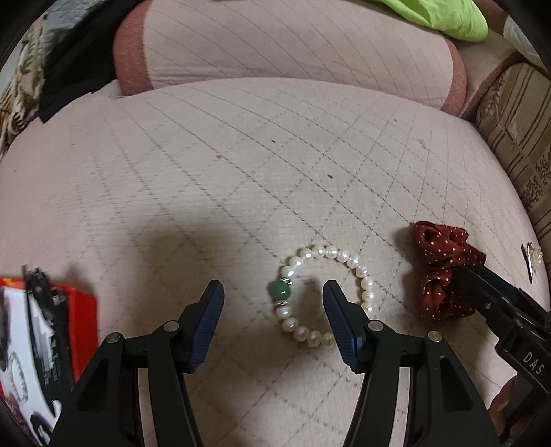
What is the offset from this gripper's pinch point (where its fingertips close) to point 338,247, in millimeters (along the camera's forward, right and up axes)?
(12, 45, 23)

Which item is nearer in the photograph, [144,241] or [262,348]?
[262,348]

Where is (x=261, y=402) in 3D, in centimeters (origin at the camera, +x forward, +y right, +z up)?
(9.5, -0.8, -10.2)

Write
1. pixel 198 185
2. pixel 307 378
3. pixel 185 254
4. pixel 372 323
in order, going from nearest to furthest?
pixel 372 323, pixel 307 378, pixel 185 254, pixel 198 185

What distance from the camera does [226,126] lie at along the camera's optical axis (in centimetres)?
19.4

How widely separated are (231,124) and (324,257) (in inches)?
6.28

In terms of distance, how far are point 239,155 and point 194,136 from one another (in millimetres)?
57

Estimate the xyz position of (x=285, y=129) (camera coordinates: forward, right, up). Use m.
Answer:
(0.196, 0.011, 0.101)

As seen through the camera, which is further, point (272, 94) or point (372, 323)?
point (272, 94)

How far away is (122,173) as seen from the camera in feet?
0.528

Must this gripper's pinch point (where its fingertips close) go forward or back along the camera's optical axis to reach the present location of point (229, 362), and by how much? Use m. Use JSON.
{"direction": "back", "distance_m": 0.025}

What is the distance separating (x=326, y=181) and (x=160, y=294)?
15.1cm

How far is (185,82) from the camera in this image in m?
0.275

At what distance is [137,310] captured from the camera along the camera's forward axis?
0.112 m

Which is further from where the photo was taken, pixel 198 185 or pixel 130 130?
pixel 130 130

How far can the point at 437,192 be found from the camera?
17.7 centimetres

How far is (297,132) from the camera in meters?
0.195

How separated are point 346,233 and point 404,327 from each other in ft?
0.274

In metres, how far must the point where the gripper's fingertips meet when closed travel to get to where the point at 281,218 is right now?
0.048

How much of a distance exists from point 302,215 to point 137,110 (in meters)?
0.270

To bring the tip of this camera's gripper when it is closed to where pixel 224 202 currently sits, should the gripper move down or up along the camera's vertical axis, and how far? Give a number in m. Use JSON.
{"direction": "up", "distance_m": 0.055}

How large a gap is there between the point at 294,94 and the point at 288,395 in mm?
308

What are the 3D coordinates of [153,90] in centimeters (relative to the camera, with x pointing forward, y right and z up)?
(25.1, -20.0, 23.1)

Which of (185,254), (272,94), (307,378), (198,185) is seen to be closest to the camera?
(307,378)

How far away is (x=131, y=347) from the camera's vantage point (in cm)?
6.1

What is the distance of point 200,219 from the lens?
0.475ft

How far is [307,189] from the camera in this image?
16.2 centimetres
